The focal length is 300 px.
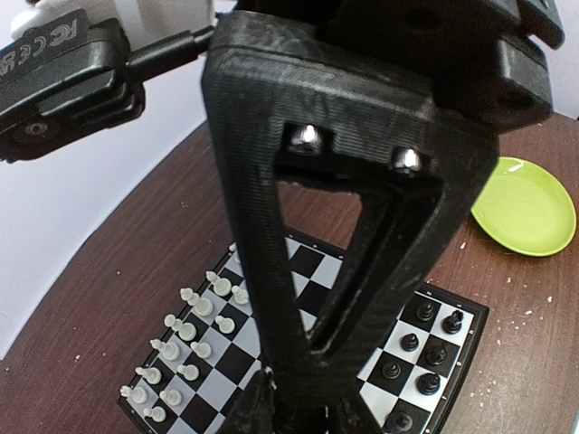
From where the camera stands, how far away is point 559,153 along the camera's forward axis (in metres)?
0.342

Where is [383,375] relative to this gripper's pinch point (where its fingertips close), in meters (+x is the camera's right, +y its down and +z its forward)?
(0.070, 0.072, 0.135)

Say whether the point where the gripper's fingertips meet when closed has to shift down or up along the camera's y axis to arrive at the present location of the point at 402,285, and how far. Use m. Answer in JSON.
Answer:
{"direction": "up", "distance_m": 0.040}

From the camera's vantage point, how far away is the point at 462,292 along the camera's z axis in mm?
271

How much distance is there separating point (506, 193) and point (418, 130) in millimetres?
358

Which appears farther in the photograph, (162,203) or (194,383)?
(162,203)

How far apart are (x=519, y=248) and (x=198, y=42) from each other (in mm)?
339

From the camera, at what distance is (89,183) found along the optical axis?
453 mm

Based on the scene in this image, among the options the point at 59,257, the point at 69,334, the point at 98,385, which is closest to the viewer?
the point at 98,385

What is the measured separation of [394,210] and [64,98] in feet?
0.273

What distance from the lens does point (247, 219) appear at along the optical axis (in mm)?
54

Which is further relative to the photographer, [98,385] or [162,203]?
[162,203]

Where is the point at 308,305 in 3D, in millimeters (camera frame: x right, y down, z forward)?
(10, 76, 285)

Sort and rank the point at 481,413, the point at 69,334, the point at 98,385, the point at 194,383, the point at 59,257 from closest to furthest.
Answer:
the point at 481,413 < the point at 194,383 < the point at 98,385 < the point at 69,334 < the point at 59,257

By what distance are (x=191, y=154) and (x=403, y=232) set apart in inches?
20.49

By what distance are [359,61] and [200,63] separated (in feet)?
2.059

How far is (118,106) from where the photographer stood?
2.49 inches

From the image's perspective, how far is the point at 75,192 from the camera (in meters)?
0.435

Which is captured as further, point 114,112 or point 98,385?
point 98,385

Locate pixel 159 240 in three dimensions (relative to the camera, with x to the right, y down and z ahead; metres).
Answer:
(-0.198, 0.021, 0.406)

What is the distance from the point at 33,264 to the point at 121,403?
333 millimetres

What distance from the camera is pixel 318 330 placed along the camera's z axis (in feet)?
0.249

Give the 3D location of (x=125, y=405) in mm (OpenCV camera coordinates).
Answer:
(-186, 193, 253)

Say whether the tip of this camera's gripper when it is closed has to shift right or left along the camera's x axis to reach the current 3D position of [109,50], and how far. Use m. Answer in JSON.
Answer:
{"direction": "left", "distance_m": 0.043}

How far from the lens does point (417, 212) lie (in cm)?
6.4

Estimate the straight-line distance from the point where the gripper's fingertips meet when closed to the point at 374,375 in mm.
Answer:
170

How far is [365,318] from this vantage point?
6.5 centimetres
